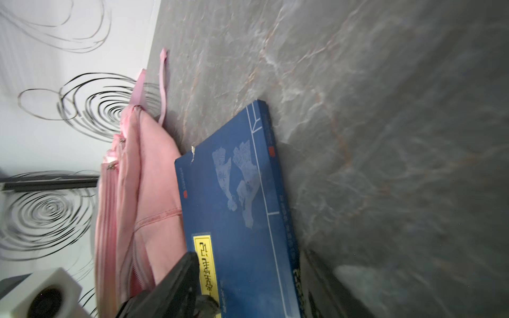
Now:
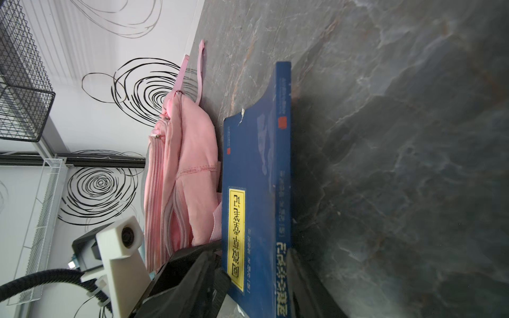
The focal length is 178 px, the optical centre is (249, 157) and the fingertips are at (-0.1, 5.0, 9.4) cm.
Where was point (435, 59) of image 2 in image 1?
[314, 120]
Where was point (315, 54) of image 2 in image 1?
[242, 97]
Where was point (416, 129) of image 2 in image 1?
[306, 174]
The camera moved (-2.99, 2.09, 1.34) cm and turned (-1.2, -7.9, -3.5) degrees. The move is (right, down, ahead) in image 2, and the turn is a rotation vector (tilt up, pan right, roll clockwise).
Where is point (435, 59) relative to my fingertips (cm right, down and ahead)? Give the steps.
Same point in image 1: (314, 120)
Lens distortion: small
Corrected for the turn = (314, 120) rotated by (1.2, 7.9, 3.5) degrees = (346, 119)
Parallax in x = 346 − 435 = -89 px
Pixels from centre = 346 − 249 = 97 px
Depth = (focal length × move right − pixels from centre × move ahead) ÷ parallax = (178 × (-2.99) − 97 × 1.34) ÷ (-89) = (-532.22 − 129.98) ÷ (-89) = -662.2 ÷ (-89) = 7.4 cm
Right of the camera ≈ 7.8 cm
Down from the camera ≈ -3.9 cm
Offset = (right, down, depth) − fingertips = (7.8, -3.9, 7.4) − (-0.1, 5.0, 9.4) = (7.9, -8.9, -2.0) cm
Between the fingers? no
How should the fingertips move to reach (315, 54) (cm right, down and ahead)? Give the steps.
Same point in image 1: (242, 97)
Lens distortion: small
Corrected for the turn = (242, 97) rotated by (1.2, 7.9, 3.5) degrees = (270, 93)
Parallax in x = 270 − 315 = -45 px
Pixels from centre = 270 − 249 = 21 px
Depth = (focal length × move right − pixels from centre × move ahead) ÷ parallax = (178 × (-2.99) − 21 × 1.34) ÷ (-45) = (-532.22 − 28.14) ÷ (-45) = -560.36 ÷ (-45) = 12.5 cm
Right of the camera ≈ 4.7 cm
Down from the camera ≈ -6.9 cm
Offset = (right, down, depth) − fingertips = (4.7, -6.9, 12.5) − (-0.1, 5.0, 9.4) = (4.8, -11.9, 3.1) cm
Between the fingers? no
